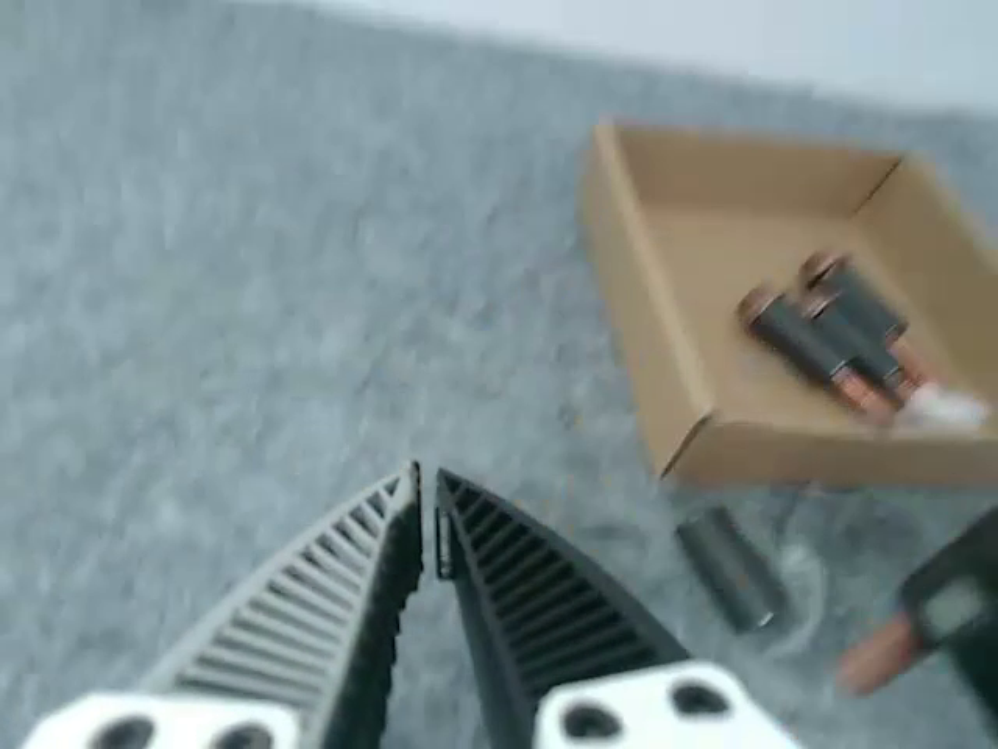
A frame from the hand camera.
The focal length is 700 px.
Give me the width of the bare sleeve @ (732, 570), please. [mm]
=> 19 mm.
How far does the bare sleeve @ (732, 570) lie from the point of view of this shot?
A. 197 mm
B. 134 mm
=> A. 197 mm
